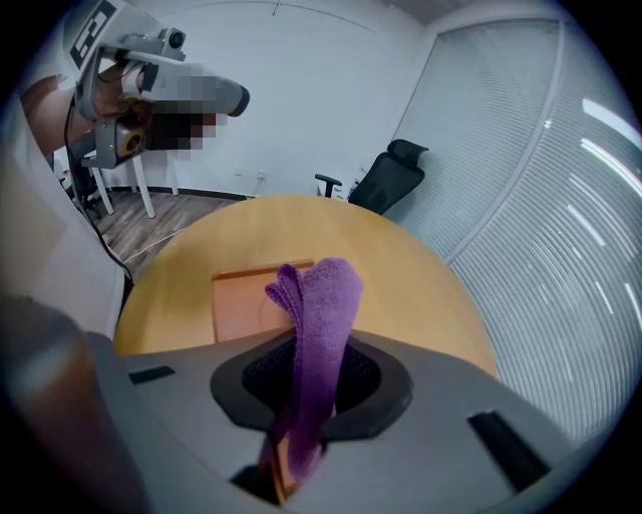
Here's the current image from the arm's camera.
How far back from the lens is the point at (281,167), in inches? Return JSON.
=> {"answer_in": 60.5}
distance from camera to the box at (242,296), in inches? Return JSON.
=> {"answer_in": 6.6}
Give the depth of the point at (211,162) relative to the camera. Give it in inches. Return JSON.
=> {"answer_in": 53.5}
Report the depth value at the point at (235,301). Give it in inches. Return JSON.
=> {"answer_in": 6.3}
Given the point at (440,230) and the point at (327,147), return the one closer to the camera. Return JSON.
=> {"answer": "point at (440,230)"}
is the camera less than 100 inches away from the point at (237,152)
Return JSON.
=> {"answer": true}
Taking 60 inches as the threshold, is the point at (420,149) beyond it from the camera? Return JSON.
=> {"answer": false}
